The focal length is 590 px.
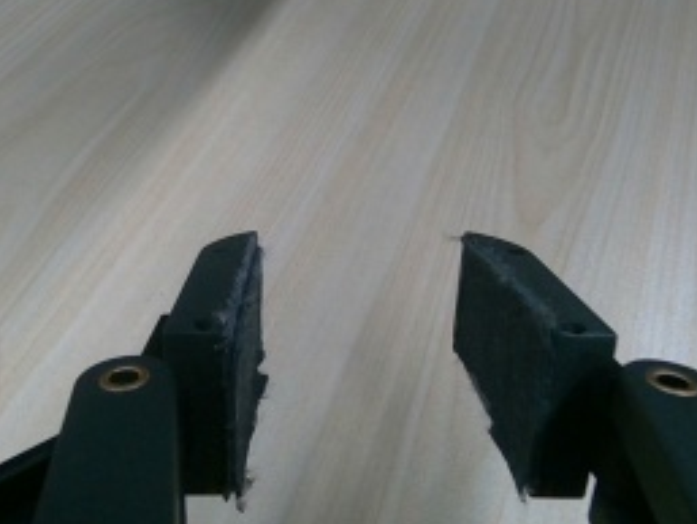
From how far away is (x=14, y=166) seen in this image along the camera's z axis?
208 mm

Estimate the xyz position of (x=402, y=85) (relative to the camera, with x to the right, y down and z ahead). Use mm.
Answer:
(21, -71, 236)

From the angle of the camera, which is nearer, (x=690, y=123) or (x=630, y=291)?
(x=630, y=291)

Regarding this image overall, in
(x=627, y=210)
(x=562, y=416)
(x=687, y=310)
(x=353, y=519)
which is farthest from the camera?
(x=627, y=210)

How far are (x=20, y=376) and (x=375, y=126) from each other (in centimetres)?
14.6

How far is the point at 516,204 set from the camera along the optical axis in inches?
7.90

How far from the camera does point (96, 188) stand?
0.666 feet

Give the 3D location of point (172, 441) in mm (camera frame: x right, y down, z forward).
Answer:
(-18, 18, 60)

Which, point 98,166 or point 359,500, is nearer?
point 359,500

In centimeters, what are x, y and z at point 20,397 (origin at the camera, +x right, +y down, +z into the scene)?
(-9.1, 3.8, 15.9)

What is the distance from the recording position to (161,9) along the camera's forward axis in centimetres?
26.7

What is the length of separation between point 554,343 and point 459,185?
0.447 feet

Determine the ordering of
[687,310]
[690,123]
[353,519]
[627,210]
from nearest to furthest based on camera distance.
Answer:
[353,519]
[687,310]
[627,210]
[690,123]

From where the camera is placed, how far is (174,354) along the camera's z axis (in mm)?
74

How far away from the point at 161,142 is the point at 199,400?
0.535 feet

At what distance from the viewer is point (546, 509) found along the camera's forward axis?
0.147m

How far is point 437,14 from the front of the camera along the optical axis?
0.864ft

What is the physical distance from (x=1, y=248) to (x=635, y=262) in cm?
20.4

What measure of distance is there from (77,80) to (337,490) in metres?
0.195

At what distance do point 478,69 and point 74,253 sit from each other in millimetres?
171

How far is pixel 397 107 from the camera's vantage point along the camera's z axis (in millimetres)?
228

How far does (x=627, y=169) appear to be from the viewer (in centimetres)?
21.0

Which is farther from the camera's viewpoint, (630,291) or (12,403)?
(630,291)
